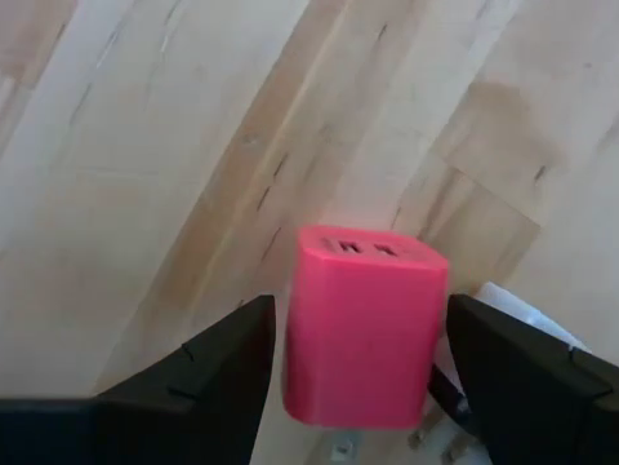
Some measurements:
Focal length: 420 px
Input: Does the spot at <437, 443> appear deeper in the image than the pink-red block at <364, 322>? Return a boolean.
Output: True
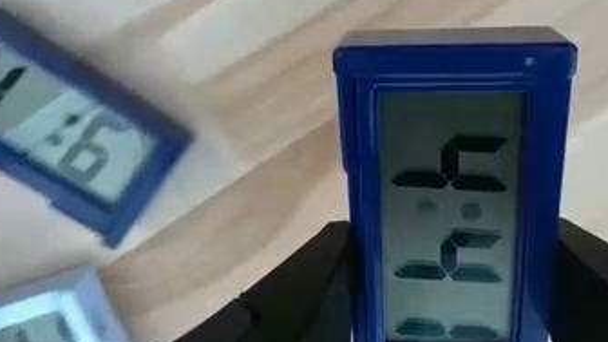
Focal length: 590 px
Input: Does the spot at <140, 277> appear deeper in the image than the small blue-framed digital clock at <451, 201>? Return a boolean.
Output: True
